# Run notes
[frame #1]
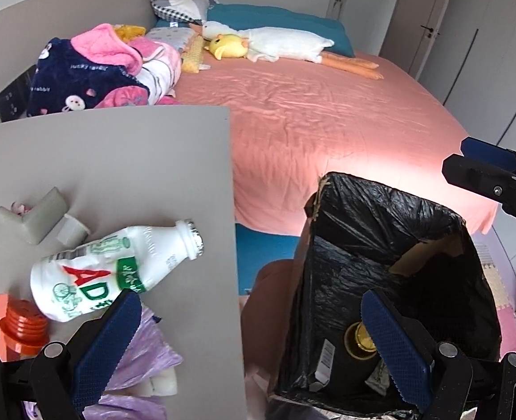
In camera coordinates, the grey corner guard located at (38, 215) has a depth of 19.7 centimetres.
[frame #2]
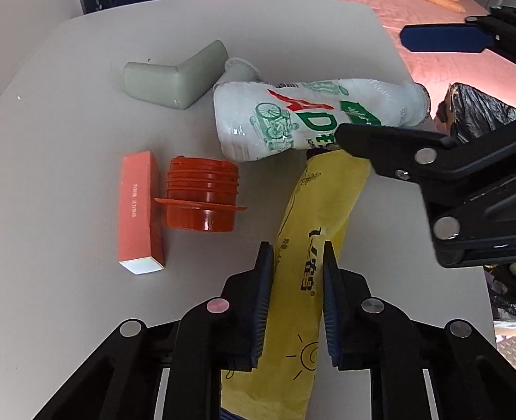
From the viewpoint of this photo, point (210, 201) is 12.4 centimetres away.
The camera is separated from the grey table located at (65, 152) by 18.4 centimetres.
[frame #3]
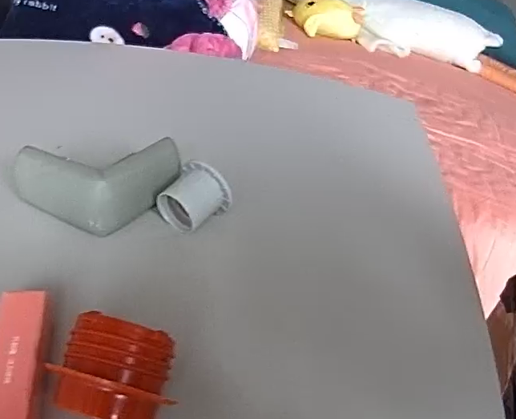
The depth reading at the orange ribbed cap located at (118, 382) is 13.8 centimetres.
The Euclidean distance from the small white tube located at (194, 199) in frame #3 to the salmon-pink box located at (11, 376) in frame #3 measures 11.8 centimetres.
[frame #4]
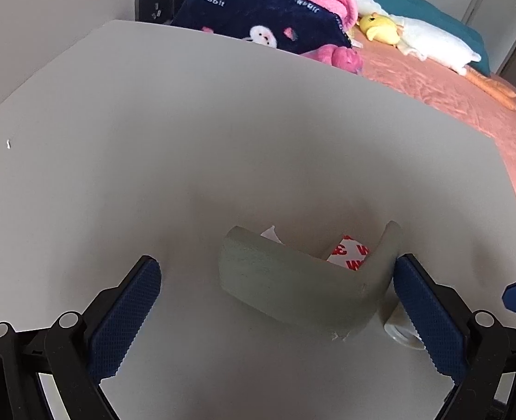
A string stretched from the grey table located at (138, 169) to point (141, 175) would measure 0.5 centimetres.
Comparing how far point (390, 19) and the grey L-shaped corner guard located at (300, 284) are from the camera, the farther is point (390, 19).
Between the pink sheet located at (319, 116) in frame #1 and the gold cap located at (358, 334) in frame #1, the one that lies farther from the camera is the pink sheet.
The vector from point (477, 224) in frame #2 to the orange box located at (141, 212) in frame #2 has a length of 14.1 centimetres.
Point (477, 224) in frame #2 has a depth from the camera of 6.1 centimetres.
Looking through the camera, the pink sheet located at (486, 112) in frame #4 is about 94.1 centimetres away.
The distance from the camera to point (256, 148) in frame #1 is 83.8 centimetres.
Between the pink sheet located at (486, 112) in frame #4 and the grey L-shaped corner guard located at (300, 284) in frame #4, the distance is 140.9 centimetres.
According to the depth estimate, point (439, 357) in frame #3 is 21.5 centimetres from the camera.
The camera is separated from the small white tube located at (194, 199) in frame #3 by 23.2 centimetres.
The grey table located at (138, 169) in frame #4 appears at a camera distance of 15.3 centimetres.
